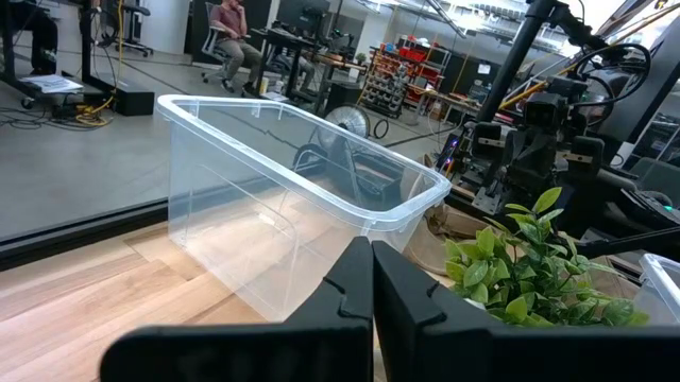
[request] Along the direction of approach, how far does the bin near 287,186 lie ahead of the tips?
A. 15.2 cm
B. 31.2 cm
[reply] A
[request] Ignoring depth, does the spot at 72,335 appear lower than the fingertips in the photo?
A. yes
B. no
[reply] A
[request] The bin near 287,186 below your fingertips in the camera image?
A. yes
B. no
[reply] B
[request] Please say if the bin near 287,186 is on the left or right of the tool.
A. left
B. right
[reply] A
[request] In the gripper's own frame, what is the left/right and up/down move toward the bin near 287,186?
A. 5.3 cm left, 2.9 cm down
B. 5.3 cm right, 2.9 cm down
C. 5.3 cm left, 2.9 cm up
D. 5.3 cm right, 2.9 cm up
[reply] A
